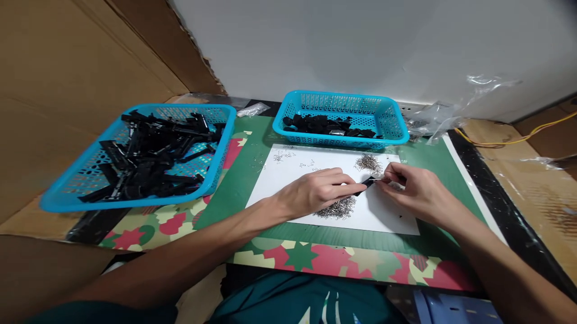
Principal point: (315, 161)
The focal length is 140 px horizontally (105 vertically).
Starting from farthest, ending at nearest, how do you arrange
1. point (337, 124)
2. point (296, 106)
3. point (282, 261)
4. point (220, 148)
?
point (296, 106), point (337, 124), point (220, 148), point (282, 261)

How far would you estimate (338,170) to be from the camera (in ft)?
0.767

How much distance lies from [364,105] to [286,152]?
10.95 inches

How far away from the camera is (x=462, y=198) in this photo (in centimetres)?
28.8

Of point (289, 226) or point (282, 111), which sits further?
point (282, 111)

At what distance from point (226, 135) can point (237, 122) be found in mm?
133

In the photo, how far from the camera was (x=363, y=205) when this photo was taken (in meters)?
0.265

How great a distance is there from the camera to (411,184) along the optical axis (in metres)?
0.209

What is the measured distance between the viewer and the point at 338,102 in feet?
1.298

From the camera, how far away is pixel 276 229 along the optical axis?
232 millimetres

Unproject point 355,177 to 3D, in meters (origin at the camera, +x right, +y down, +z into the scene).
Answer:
(0.082, 0.045, 0.298)

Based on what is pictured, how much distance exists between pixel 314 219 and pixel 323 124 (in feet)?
0.772

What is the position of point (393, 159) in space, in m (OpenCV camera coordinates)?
(0.179, -0.005, 0.333)

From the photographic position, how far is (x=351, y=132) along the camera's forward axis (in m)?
0.298

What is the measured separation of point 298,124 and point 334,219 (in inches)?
10.08

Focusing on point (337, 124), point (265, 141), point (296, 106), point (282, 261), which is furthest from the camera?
point (296, 106)

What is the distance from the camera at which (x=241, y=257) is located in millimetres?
208

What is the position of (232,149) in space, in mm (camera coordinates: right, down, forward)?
(-186, -34, 325)

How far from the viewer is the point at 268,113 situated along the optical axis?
415mm

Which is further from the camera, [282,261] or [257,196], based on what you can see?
[257,196]

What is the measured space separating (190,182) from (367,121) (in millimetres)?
443

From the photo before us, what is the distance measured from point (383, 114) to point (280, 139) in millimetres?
290

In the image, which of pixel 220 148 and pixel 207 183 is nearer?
pixel 207 183
